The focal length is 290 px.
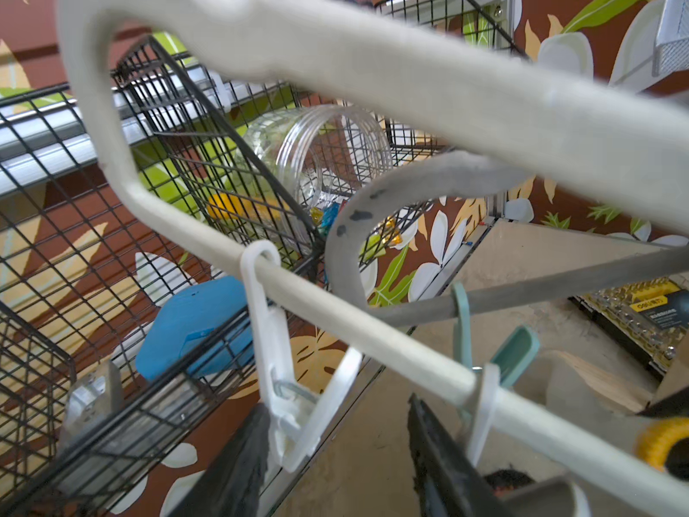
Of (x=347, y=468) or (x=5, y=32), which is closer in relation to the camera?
(x=5, y=32)

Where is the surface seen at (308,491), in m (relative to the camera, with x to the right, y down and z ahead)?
(-0.042, 0.252, 0.339)

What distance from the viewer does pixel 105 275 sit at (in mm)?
205

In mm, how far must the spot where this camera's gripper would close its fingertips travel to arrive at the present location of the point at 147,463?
76

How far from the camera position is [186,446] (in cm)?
28.3

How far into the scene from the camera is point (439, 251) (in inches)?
22.17

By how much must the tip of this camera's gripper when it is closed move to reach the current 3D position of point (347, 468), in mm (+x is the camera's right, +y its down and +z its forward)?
(4, 183, 250)

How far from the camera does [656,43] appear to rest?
311mm

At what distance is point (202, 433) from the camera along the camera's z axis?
292mm

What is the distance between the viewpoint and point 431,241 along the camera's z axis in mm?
531

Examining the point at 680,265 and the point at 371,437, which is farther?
the point at 371,437

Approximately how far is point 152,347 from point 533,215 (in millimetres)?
737

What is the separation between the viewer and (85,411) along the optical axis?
126mm

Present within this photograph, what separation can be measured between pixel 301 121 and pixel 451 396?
0.423ft

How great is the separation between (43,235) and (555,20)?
0.685 meters

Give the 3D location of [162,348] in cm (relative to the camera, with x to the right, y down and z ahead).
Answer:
(-8.8, 4.0, 13.9)

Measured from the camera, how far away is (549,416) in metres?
0.069

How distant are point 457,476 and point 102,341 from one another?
24.2 centimetres

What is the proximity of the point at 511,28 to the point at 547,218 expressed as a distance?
0.357 meters

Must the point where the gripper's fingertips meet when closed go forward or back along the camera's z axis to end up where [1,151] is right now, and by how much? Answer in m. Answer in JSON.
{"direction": "forward", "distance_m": 0.046}

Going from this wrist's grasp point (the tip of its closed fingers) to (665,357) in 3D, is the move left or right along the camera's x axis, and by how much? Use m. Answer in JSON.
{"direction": "right", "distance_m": 0.348}

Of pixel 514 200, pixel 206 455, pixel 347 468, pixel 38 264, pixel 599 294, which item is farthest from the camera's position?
pixel 514 200

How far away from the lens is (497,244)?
1.881 ft

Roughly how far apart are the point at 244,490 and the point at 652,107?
10.5 cm

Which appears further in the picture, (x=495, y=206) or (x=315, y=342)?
(x=495, y=206)

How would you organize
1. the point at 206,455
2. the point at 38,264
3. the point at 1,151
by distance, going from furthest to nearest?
1. the point at 206,455
2. the point at 38,264
3. the point at 1,151

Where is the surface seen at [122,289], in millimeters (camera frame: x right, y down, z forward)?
(-165, 22, 214)
